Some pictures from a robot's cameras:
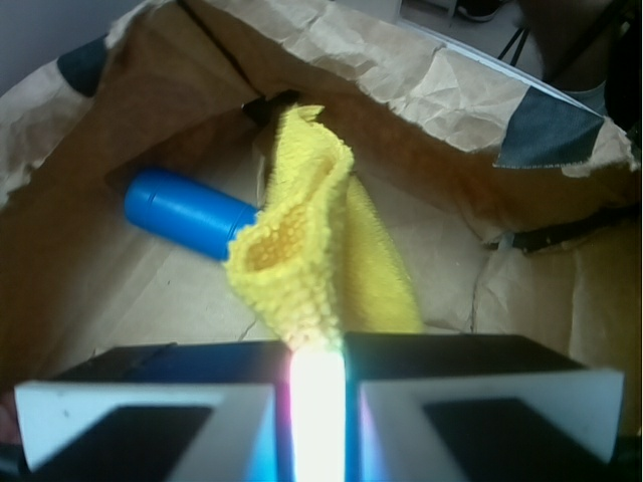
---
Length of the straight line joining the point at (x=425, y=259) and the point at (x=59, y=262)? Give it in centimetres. 17.8 centimetres
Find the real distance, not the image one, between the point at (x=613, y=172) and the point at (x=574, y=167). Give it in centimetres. 0.9 centimetres
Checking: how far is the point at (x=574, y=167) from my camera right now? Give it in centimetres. 7.4 centimetres
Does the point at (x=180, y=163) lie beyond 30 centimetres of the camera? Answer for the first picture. no
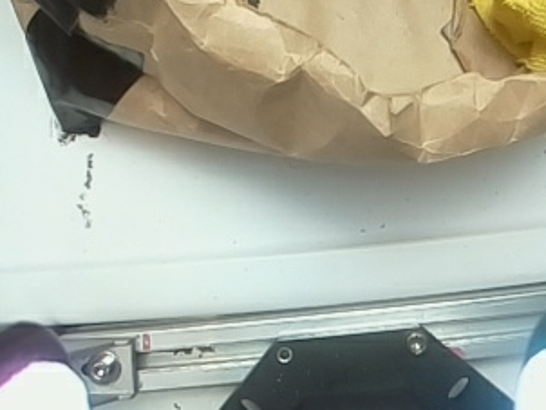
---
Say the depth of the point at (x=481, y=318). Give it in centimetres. 28.5 centimetres
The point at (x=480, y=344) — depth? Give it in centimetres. 28.5 centimetres
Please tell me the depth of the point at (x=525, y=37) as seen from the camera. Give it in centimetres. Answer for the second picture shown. 25.4 centimetres
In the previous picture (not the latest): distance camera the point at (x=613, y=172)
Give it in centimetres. 7.1 centimetres
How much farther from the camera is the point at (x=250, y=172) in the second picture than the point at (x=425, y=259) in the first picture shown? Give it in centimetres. 12.1 centimetres
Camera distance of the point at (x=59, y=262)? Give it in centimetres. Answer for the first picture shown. 15.0 centimetres
